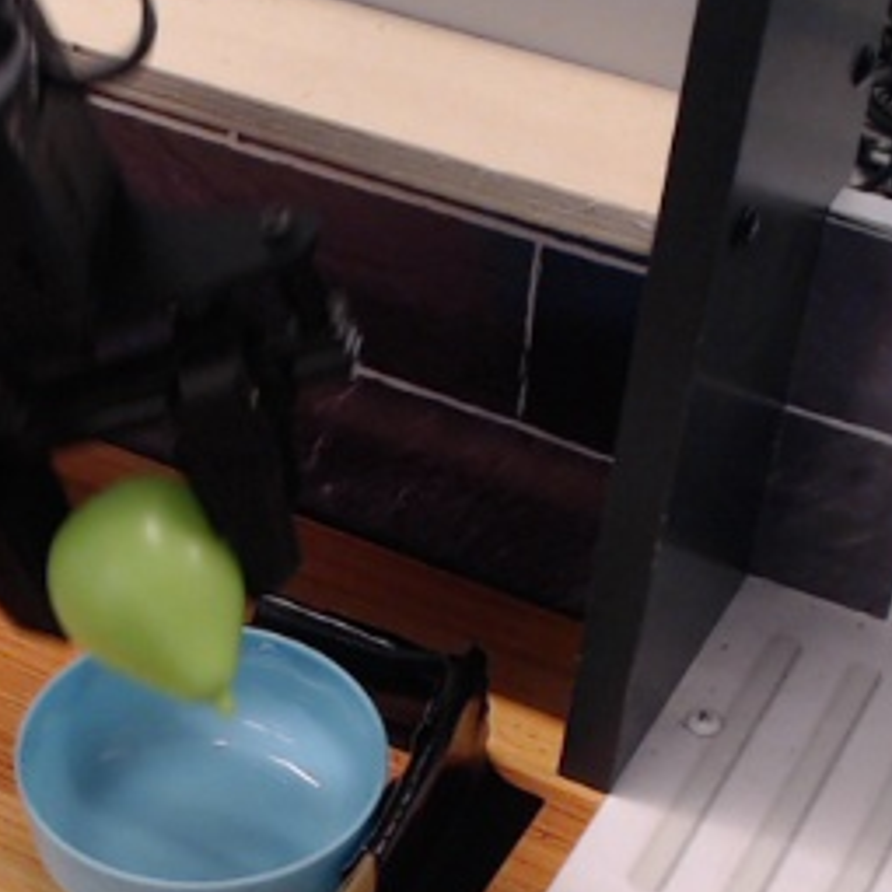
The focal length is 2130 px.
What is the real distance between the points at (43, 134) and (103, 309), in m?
0.030
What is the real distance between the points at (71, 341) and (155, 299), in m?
0.016
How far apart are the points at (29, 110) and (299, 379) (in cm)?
6.4
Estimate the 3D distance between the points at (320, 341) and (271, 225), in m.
0.021
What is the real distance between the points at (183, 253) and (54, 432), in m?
0.041
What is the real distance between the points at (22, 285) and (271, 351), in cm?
4.4
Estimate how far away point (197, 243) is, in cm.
35.7
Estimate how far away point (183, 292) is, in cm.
34.9
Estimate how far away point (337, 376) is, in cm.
36.3
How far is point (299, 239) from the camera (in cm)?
34.7
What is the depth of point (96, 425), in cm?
37.5
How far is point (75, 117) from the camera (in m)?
0.361
